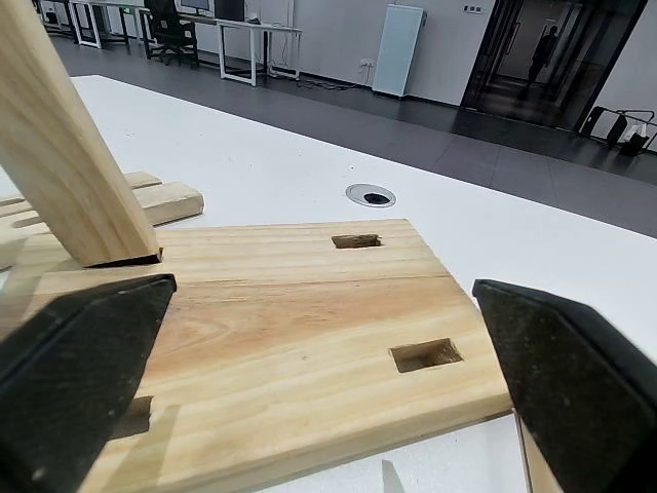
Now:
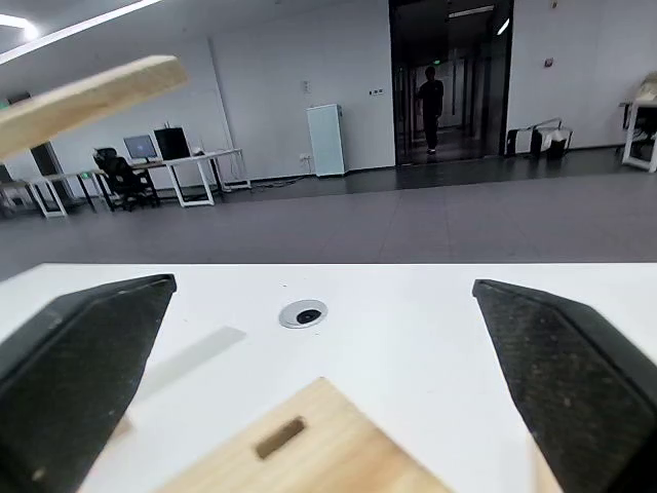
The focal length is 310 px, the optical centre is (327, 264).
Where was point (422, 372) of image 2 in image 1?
[487, 257]
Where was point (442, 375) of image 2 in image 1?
[508, 265]
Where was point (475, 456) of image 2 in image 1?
hidden
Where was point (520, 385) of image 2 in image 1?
on the gripper
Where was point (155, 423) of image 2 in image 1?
[217, 217]
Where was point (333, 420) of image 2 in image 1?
[409, 252]
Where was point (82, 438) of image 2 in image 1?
on the gripper
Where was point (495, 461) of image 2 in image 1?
hidden
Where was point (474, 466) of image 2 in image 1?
hidden
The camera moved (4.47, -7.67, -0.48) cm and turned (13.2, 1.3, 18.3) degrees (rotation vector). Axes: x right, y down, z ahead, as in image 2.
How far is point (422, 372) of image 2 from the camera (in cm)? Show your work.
Same point in image 1: (487, 257)
Lens distortion: small
Without the rotation = (487, 257) rotated by (-13.2, -1.3, -18.3) degrees = (480, 279)
Shift in y = 279 − 372 = -93 px
Pixels from centre = 279 − 264 = 15 px
Depth = (focal length × move down − pixels from centre × move ahead) ÷ shift = (310 × (-7.67) − 15 × (-0.48)) ÷ (-93) = (-2377.7 − (-7.2)) ÷ (-93) = -2370.5 ÷ (-93) = 25.5 cm
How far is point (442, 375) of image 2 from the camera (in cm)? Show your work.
Same point in image 1: (508, 265)
Lens distortion: small
Without the rotation = (508, 265) rotated by (-13.2, -1.3, -18.3) degrees = (502, 280)
Shift in y = 280 − 375 = -95 px
Pixels from centre = 280 − 264 = 16 px
Depth = (focal length × move down − pixels from centre × move ahead) ÷ shift = (310 × (-7.67) − 16 × (-0.48)) ÷ (-95) = (-2377.7 − (-7.68)) ÷ (-95) = -2370.02 ÷ (-95) = 24.9 cm
